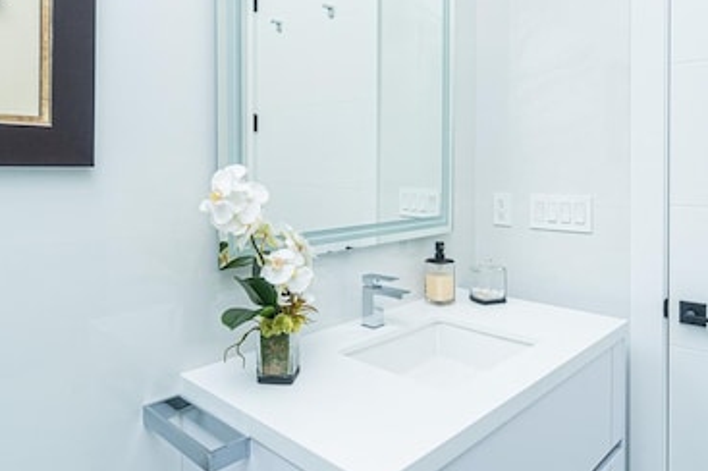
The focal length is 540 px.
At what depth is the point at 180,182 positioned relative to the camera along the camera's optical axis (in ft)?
3.40

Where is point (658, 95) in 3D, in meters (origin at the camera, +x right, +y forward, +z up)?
(0.80, 1.38, 0.37)

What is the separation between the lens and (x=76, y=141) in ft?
2.88

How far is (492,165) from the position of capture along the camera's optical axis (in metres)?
1.73

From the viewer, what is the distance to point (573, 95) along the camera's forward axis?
153 cm

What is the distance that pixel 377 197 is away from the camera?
4.84 ft

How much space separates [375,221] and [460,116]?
509 millimetres

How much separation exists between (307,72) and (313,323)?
23.5 inches

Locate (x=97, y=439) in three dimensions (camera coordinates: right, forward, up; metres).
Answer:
(-0.44, 0.98, -0.34)

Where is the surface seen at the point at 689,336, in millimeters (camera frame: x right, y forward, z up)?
(856, 1423, -250)

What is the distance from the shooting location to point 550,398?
1.13m

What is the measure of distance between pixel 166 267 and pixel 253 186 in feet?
0.80

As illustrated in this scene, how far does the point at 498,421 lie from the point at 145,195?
0.74 meters

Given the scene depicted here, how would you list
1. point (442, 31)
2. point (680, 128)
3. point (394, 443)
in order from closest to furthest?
point (394, 443) < point (680, 128) < point (442, 31)

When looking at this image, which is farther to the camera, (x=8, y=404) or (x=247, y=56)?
(x=247, y=56)

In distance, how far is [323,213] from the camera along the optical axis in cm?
131

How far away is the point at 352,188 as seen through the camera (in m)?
1.40

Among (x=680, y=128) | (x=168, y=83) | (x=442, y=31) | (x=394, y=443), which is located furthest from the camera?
(x=442, y=31)

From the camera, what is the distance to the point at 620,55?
143 centimetres

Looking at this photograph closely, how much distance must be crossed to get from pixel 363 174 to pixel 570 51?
2.34 feet

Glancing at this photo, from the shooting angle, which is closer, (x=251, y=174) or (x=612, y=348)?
(x=251, y=174)

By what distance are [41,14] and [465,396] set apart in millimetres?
945

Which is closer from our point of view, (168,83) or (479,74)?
(168,83)
